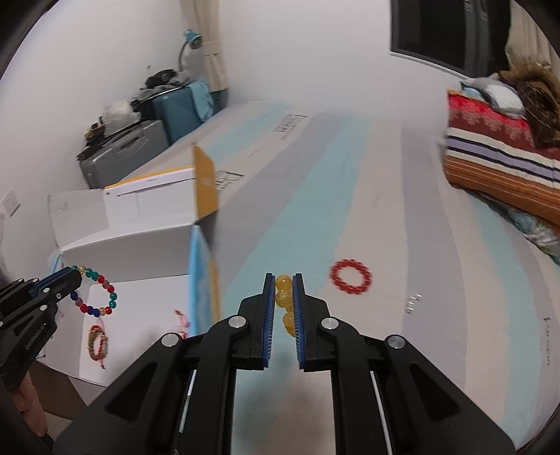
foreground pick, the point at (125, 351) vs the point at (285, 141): The point at (125, 351).
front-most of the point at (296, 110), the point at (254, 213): The point at (254, 213).
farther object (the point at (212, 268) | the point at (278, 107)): The point at (278, 107).
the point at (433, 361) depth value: 24 centimeters.
